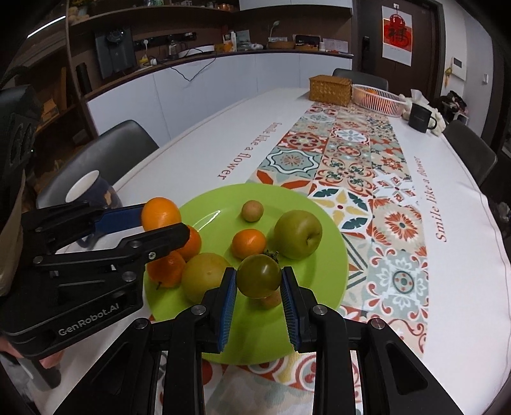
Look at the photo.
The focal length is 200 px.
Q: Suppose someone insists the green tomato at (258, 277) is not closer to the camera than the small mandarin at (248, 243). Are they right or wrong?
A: wrong
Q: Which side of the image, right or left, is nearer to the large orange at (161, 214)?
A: left
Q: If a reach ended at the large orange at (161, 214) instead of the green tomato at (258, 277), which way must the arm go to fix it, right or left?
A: right
